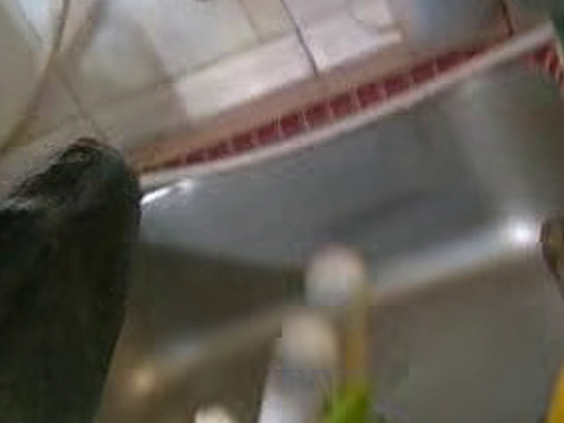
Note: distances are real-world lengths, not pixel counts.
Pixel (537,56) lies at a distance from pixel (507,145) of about 68mm.
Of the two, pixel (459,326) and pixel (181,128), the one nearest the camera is pixel (459,326).
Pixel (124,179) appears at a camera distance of 95mm.
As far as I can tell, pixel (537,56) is 463mm from the camera.
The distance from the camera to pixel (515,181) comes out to 524mm.
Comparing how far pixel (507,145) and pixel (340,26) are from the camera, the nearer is pixel (507,145).
